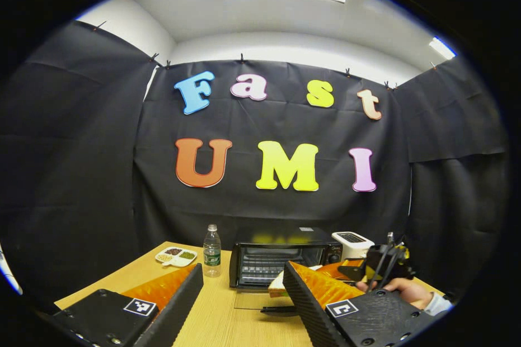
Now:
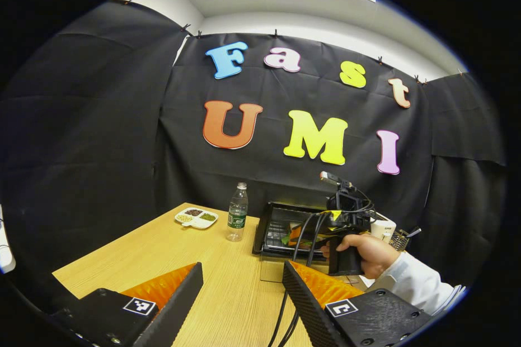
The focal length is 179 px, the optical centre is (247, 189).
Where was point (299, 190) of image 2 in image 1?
[276, 221]
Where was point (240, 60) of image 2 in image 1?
[208, 91]
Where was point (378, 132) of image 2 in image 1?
[350, 151]
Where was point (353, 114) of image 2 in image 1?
[323, 137]
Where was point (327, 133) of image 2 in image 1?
[298, 160]
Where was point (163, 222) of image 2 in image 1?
[146, 262]
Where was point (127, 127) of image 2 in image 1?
[104, 169]
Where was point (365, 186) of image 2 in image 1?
[342, 208]
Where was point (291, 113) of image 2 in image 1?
[260, 145]
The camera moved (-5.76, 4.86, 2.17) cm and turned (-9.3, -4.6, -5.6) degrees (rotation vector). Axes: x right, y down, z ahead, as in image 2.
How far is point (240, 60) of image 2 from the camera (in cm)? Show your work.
In image 1: (208, 91)
Lens distortion: too large to triangulate
Depth by eye: about 81.8 cm
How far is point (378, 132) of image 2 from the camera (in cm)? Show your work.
In image 1: (350, 151)
Lens distortion: too large to triangulate
Depth by eye: about 78.3 cm
